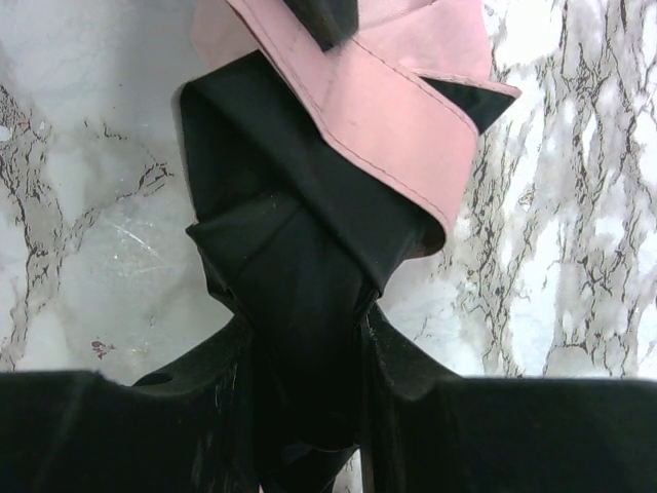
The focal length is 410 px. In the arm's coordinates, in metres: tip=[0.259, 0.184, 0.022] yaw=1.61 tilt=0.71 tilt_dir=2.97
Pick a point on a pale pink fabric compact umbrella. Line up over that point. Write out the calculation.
Pale pink fabric compact umbrella: pixel (373, 105)
Where the gripper would land: (310, 290)
Error right in the image ~ 0.007 m
Error up in the image ~ 0.061 m
Image right, in the arm's axes = (cos(yaw), sin(yaw)) = (cos(1.61), sin(1.61)) = (-0.039, 0.999)
Image up, in the arm's axes = (-sin(yaw), cos(yaw)) = (-0.999, -0.039)
Move = error right * image right + error up * image up = 0.007 * (-0.039, 0.999) + 0.061 * (-0.999, -0.039) = (-0.061, 0.005) m
New position = tip + move = (0.259, 0.184) + (-0.061, 0.005) = (0.198, 0.189) m
Length of the move = sqrt((-0.061)**2 + 0.005**2) = 0.061 m
Lined up before the move (within 0.02 m)? 0.061 >= 0.02, so no
